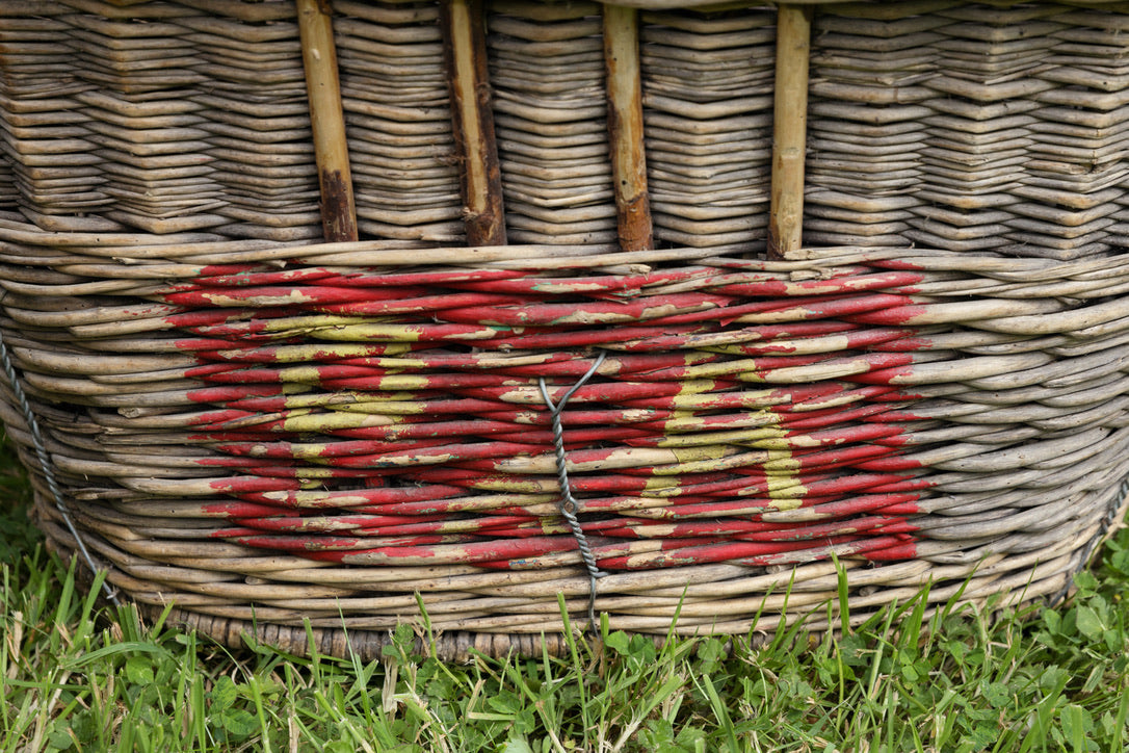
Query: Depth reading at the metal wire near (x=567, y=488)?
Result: Its depth is about 0.880 m.
